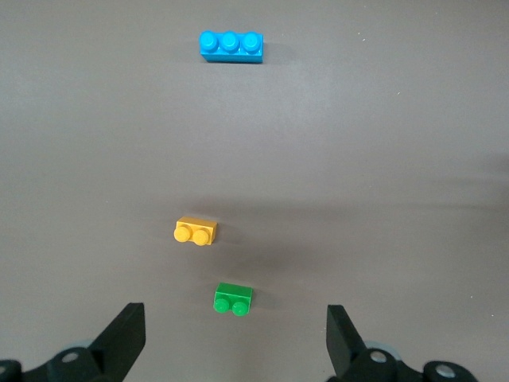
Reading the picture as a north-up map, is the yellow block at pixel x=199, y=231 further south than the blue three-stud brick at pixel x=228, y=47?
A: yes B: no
A: yes
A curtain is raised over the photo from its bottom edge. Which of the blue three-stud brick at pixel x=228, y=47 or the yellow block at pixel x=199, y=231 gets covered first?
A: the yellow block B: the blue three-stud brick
A: the yellow block
